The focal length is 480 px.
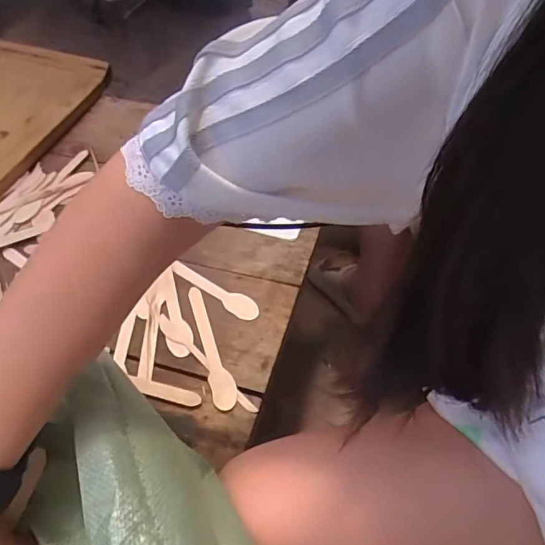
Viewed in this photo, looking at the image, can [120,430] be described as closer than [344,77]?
No

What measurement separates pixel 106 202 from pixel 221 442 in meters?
0.300

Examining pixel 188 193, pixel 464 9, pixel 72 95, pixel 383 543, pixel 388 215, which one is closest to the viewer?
pixel 464 9

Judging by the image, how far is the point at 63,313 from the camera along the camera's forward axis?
10.04 inches

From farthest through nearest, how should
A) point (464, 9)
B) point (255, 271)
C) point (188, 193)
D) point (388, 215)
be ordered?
point (255, 271) → point (388, 215) → point (188, 193) → point (464, 9)

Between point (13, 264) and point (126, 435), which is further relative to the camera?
point (13, 264)

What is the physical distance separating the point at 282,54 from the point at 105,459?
250 millimetres

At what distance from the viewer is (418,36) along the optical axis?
19.5 cm

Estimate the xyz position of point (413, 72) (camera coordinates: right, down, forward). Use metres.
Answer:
(0.062, -0.088, 0.209)

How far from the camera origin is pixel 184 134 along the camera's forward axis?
23.3 centimetres

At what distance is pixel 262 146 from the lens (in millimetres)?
233

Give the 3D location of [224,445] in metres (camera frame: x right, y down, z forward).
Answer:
(-0.047, 0.169, 0.465)

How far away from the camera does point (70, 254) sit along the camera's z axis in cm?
24.7

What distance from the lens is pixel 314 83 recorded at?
21.4 cm

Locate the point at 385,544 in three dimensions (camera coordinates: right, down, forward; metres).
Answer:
(0.088, 0.212, 0.373)

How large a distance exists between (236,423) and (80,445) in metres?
0.201

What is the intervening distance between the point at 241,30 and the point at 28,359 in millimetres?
205

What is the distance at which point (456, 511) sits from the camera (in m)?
0.397

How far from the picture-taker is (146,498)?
285 millimetres

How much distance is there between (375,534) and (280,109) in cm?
32.5

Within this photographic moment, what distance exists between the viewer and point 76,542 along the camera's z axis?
0.326 metres

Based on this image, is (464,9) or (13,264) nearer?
(464,9)

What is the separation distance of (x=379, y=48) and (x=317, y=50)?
0.090 feet
